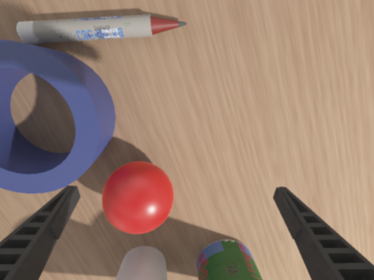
- Which lies at the greater depth: the marker at (93, 29) or the cup at (141, 279)?
- The cup.
- Measure how far the ball at (137, 197) and the marker at (93, 29) are from each other.
- 13.3 centimeters.
- In this photo, does the ball at (137, 197) lie less than 25 centimeters from the point the shot was taken from? Answer yes or no.
- Yes.
- Please estimate how far point (249, 117) lies from the cup at (141, 279).
- 18.2 centimeters.
- How far off is point (249, 117) from whoever took this picture?
- 20.9 centimeters.
- So how much further back is point (326, 209) than point (300, 96), then?
- 3.8 centimeters.
- please estimate depth for point (282, 35)
- 19.0 centimeters.
- How far into the scene is point (184, 202), counting from the camera?
- 23.0 centimeters.
